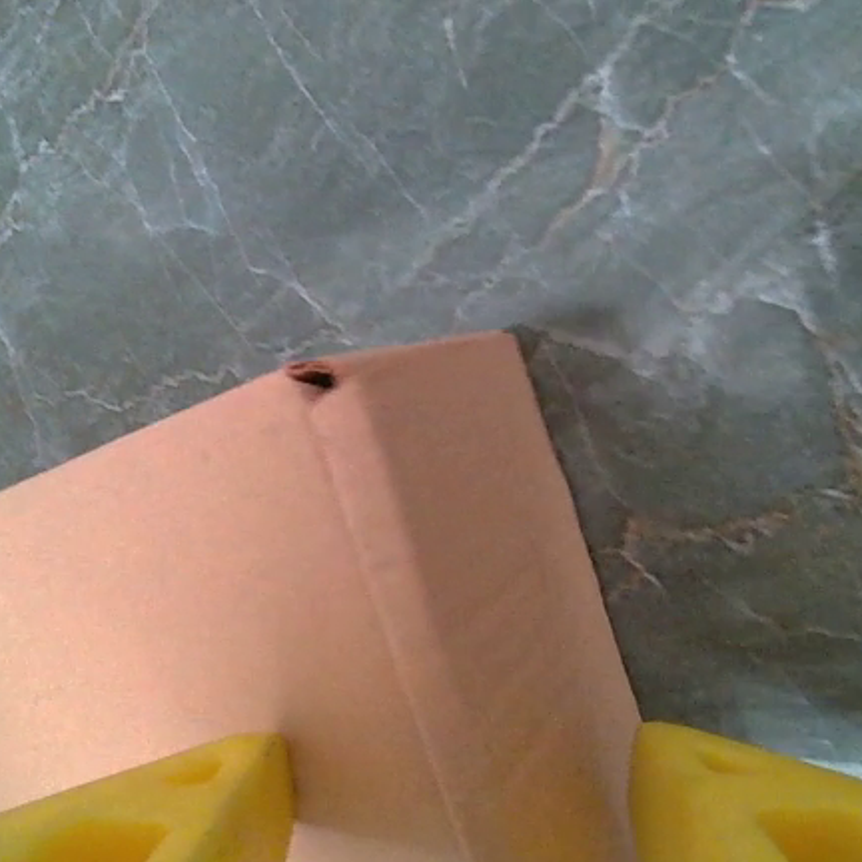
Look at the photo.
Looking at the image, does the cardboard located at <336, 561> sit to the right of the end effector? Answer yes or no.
no

